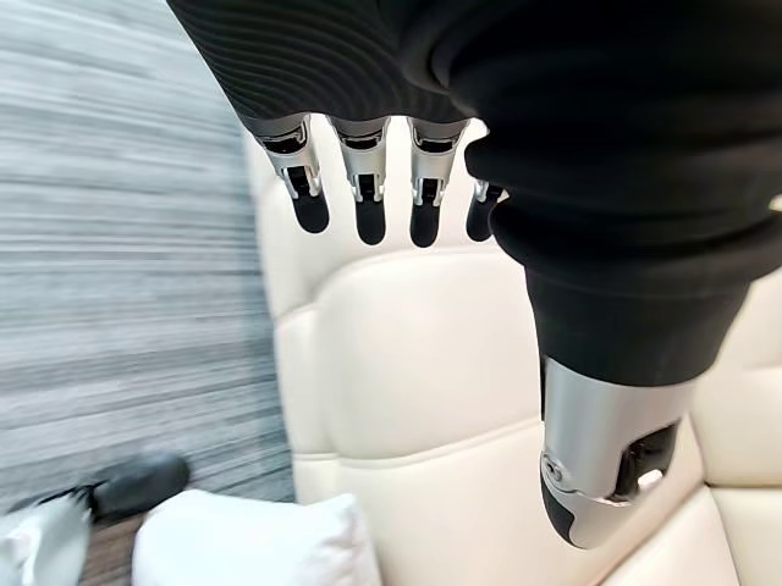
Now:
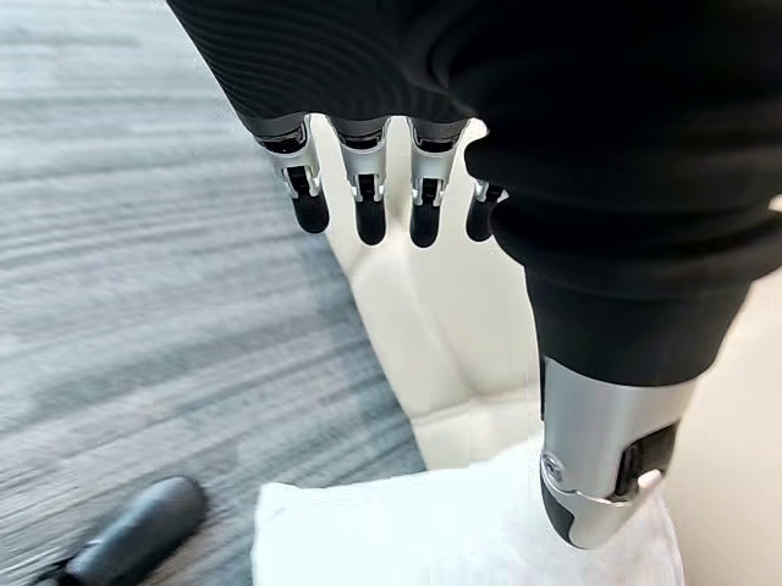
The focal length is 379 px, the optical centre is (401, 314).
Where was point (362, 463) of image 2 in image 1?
[248, 477]
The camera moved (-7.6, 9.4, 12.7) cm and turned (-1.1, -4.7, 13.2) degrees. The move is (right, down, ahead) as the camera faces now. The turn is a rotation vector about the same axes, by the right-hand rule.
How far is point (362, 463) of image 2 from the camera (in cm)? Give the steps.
Match in image 1: (248, 477)
Lens distortion: small
Corrected for the turn = (248, 477) rotated by (1.1, 4.7, -13.2) degrees = (322, 491)
Parallax in x = 322 - 362 = -40 px
Pixels from centre = 322 - 401 = -79 px
Depth = (focal length * move right - pixels from centre * move ahead) / parallax = (379 * (-7.6) - (-79) * 12.7) / (-40) = (-2880.4 - (-1003.3)) / (-40) = -1877.1 / (-40) = 46.9 cm
